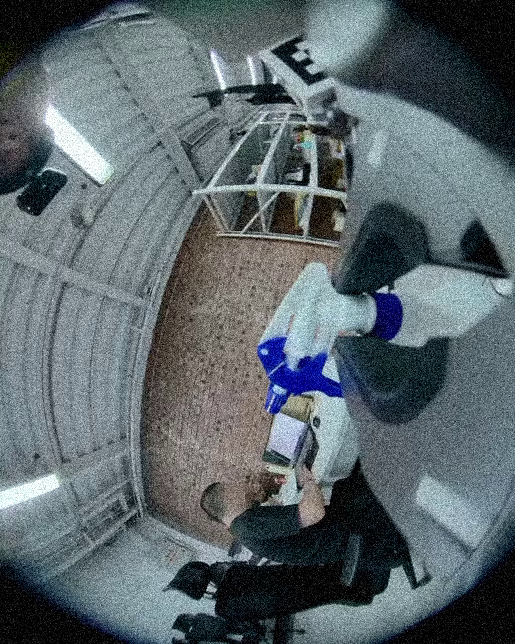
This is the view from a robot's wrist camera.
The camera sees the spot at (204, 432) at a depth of 1.26m.
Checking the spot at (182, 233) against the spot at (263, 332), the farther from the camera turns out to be the spot at (182, 233).
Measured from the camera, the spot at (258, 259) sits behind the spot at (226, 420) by 0.25m.
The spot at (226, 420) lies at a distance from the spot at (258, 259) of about 1.62m.
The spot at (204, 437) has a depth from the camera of 1.25m.
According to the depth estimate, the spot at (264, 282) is 1.46m from the camera.
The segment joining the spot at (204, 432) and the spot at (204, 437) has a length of 0.06m.
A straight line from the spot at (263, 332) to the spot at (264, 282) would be 0.49m long.
